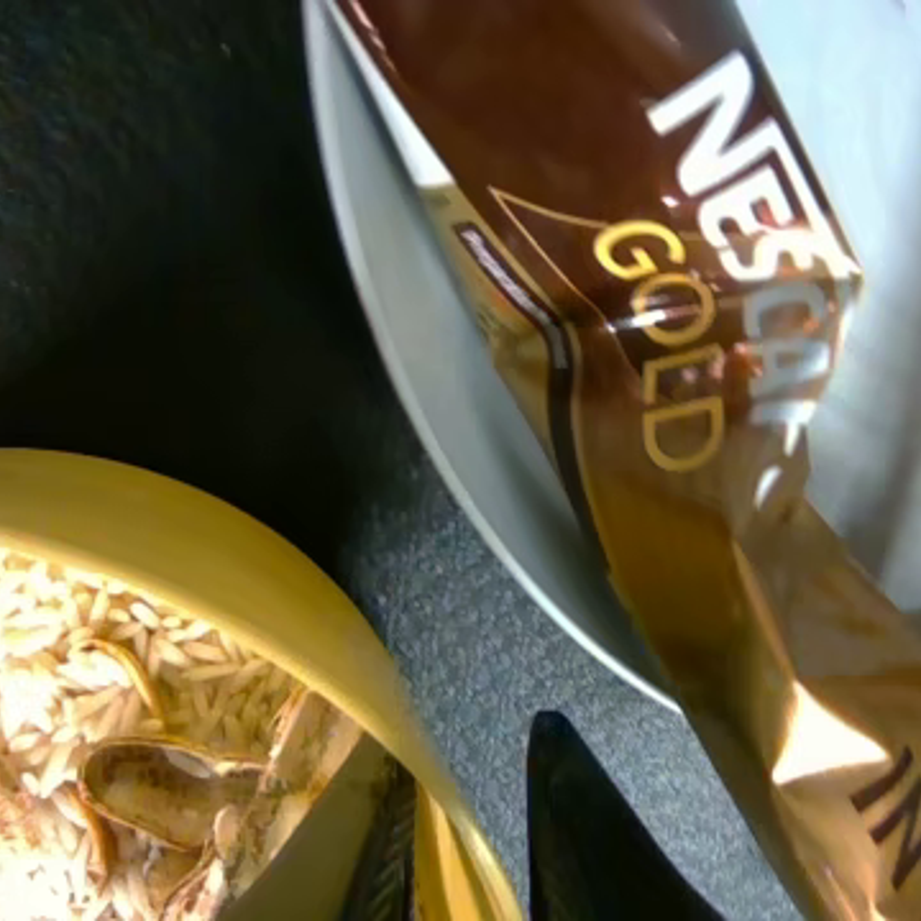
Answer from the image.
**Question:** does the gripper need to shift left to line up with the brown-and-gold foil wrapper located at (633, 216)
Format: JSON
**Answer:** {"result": false}

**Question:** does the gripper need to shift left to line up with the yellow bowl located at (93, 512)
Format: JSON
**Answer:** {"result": true}

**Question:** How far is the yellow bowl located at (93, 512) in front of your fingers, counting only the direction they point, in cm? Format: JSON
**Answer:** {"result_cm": 0.7}

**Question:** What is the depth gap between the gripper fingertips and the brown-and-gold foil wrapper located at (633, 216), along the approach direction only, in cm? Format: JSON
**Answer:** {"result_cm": 0.9}

